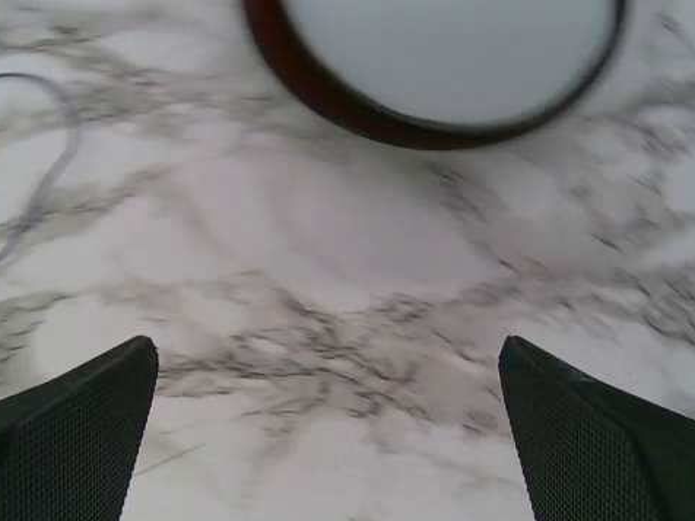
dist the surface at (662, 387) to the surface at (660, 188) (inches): 4
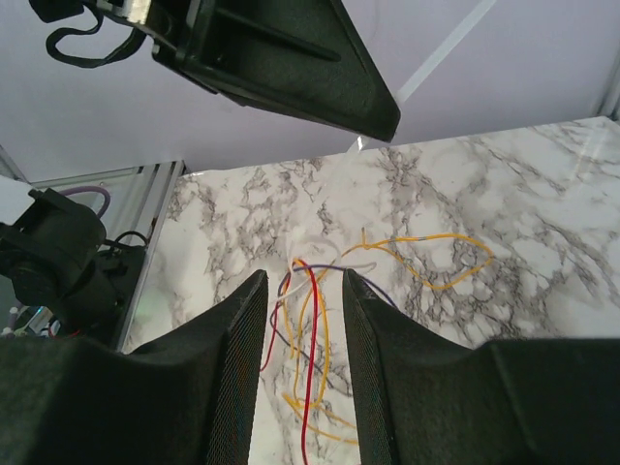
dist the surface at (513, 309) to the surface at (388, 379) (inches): 14
